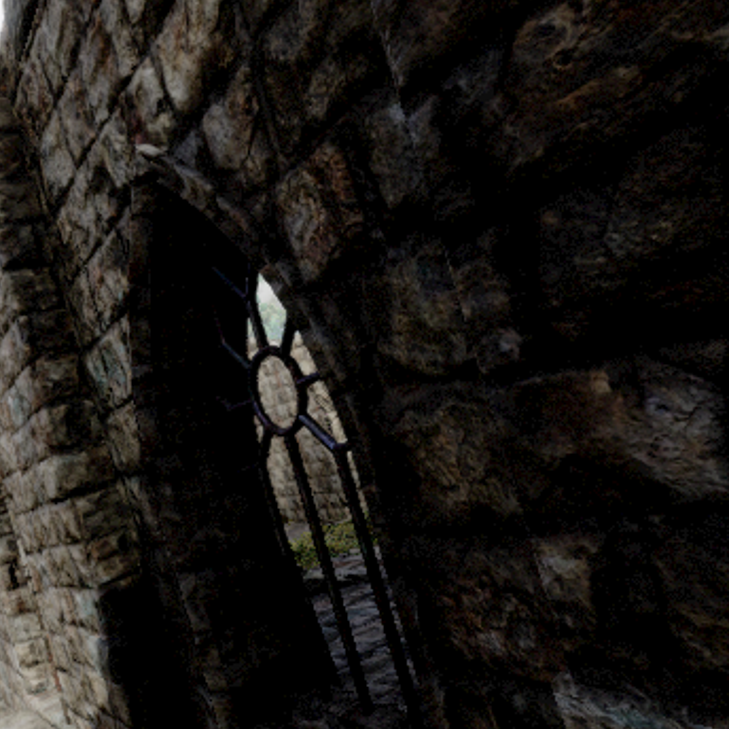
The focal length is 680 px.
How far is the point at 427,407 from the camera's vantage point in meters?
2.26

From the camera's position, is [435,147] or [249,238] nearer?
[435,147]

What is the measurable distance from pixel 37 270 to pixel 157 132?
1.98 m

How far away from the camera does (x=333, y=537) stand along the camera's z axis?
15629mm

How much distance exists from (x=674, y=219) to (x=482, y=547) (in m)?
1.23

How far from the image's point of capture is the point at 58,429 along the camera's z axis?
14.6 feet

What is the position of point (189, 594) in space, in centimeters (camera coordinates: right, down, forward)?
(-108, 142, 392)

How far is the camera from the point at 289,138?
8.33 ft

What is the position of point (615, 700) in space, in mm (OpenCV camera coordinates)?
(512, 710, 1472)

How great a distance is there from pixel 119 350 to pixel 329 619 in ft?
21.4

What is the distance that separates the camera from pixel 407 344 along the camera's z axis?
2.27m

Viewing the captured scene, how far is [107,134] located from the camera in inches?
144

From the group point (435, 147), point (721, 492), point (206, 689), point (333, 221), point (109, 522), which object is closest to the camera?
point (721, 492)

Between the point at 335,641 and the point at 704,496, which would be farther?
the point at 335,641

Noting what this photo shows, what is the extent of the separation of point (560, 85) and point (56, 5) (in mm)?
3627

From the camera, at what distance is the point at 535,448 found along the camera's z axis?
5.05ft

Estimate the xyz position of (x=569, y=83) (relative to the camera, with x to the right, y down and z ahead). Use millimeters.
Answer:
(351, -498, 1372)

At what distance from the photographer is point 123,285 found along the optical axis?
386 centimetres

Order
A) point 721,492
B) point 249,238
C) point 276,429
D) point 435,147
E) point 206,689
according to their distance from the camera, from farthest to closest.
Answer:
1. point 206,689
2. point 276,429
3. point 249,238
4. point 435,147
5. point 721,492

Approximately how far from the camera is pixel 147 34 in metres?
3.16

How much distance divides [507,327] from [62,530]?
4.21 metres

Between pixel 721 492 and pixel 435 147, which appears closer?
pixel 721 492

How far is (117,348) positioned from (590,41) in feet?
11.2
